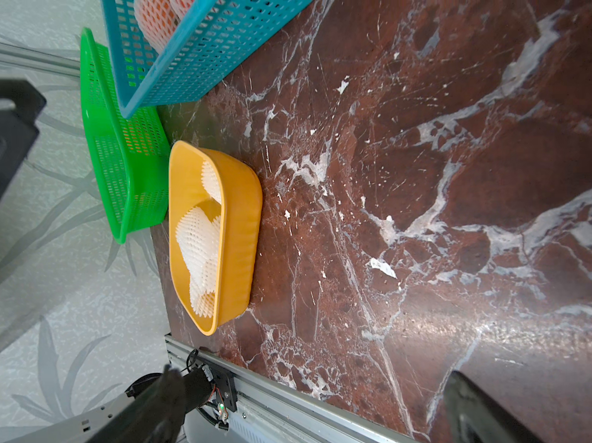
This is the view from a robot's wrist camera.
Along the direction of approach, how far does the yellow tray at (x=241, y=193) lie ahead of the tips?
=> About 23.1 centimeters, forward only.
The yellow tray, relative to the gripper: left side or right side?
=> Easy: left.
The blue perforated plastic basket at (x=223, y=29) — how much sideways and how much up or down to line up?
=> Correction is 8.5 centimeters left and 13.8 centimeters up.
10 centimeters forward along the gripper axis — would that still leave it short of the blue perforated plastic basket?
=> yes
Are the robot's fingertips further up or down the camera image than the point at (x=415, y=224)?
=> In the camera image, the robot's fingertips appear further down.
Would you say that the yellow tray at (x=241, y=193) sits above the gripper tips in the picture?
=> Yes.
